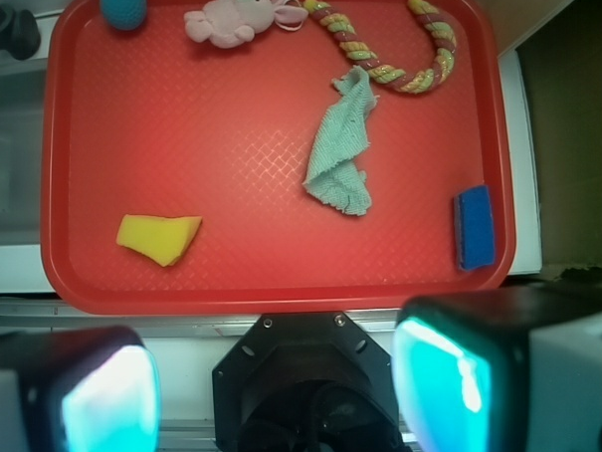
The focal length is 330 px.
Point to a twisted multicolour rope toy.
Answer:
[386, 74]

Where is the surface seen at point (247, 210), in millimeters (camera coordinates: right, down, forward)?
(-45, -13, 275)

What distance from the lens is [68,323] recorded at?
0.264 m

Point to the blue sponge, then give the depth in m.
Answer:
[474,227], 0.274 m

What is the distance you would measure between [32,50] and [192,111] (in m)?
0.169

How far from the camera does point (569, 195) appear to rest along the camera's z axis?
274mm

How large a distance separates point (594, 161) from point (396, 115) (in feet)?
0.527

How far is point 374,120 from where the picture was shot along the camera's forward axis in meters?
0.287

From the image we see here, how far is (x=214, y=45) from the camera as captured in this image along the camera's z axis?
0.280 meters

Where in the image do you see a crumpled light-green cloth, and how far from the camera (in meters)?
[341, 150], 0.241 meters

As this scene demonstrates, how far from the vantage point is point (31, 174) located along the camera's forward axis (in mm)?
270

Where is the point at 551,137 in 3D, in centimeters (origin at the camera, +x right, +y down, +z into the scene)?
(22.2, -7.8, 28.6)

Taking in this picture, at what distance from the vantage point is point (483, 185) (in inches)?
10.87

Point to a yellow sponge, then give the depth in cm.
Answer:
[159,237], 24.9 cm

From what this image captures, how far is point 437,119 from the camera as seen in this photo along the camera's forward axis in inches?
11.50

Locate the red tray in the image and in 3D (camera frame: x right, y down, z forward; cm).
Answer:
[225,284], at (-6.3, 4.8, 27.0)

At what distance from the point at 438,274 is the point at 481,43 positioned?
0.684 feet

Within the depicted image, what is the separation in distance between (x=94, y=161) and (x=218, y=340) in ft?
0.616

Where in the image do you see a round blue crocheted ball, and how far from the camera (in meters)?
[123, 4], 0.251 meters

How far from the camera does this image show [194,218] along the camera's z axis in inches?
10.14
